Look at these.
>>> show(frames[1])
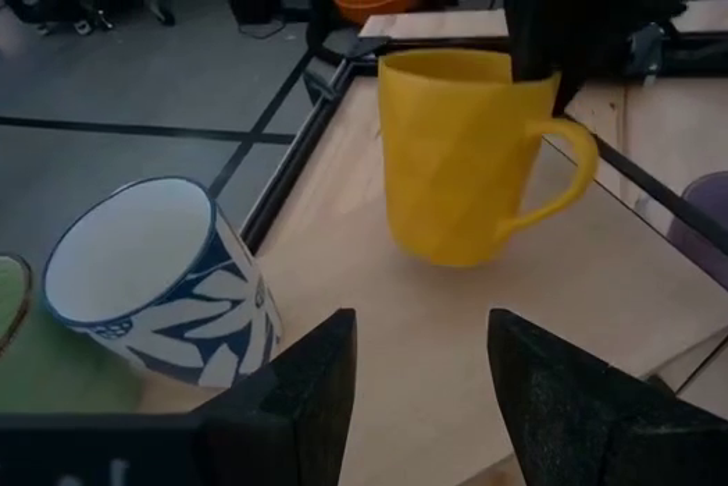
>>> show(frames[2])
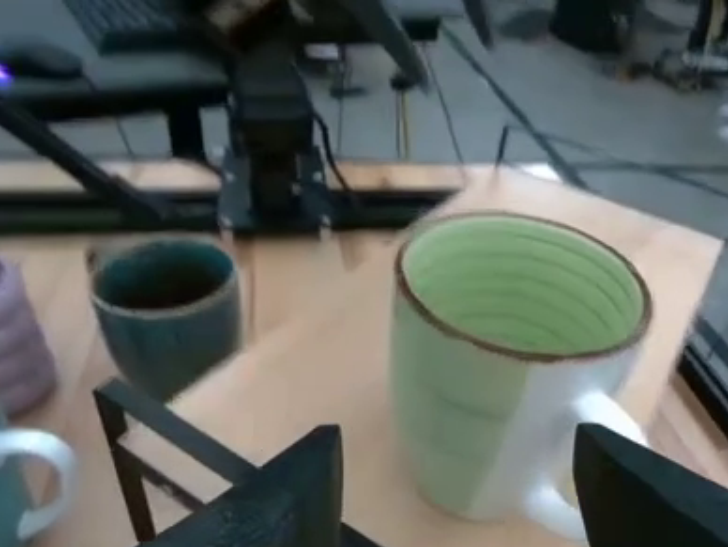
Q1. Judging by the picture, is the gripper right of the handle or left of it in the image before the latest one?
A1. left

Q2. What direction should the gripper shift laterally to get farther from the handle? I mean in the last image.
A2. right

